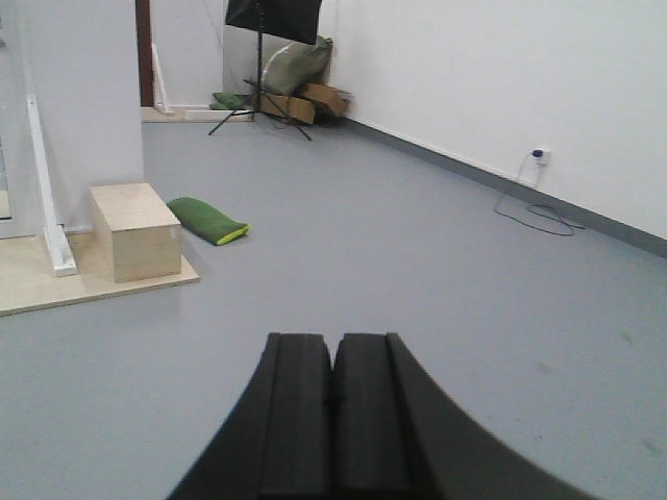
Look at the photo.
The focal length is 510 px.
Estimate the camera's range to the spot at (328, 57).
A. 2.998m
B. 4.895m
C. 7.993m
B.
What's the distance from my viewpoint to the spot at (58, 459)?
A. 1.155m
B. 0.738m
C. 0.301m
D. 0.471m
A.
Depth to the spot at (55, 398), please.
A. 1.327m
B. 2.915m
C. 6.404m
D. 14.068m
A.
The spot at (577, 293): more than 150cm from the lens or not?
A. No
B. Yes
B.
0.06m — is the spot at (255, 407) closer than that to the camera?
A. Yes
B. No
B.
